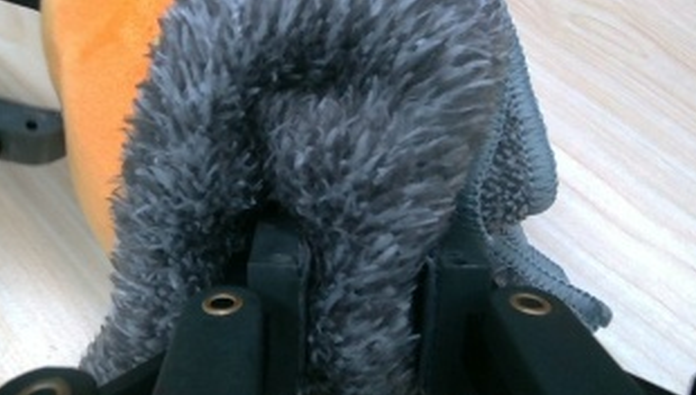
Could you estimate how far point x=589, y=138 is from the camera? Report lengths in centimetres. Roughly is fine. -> 21 centimetres
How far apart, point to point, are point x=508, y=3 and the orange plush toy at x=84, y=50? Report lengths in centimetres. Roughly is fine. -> 20 centimetres
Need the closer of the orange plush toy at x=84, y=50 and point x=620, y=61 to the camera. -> the orange plush toy at x=84, y=50
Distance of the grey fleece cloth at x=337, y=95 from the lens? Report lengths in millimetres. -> 79 millimetres
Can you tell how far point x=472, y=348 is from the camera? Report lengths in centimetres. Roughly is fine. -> 8 centimetres
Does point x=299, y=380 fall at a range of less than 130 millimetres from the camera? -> yes
